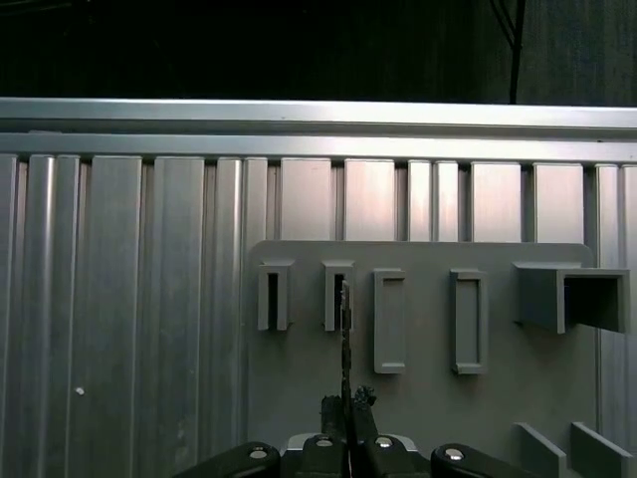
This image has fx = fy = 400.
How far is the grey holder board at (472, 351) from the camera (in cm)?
24.1
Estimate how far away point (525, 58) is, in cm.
107.9
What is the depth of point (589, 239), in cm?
24.6
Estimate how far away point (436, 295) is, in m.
0.235
